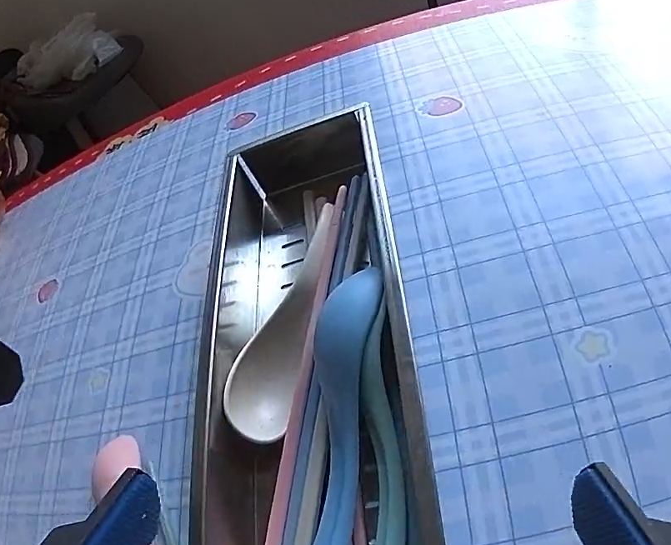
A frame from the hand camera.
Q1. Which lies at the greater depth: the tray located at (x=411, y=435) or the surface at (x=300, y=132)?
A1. The farther one is the surface at (x=300, y=132).

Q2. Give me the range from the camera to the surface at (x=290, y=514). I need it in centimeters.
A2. 19.4 centimeters.

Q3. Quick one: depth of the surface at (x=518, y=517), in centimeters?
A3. The surface at (x=518, y=517) sits about 17.0 centimeters away.

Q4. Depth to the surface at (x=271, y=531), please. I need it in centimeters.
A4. 19.2 centimeters from the camera.

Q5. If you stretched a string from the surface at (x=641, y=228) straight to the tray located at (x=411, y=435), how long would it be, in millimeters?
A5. It comes to 164 millimeters.

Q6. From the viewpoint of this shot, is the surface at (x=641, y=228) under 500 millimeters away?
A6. Yes

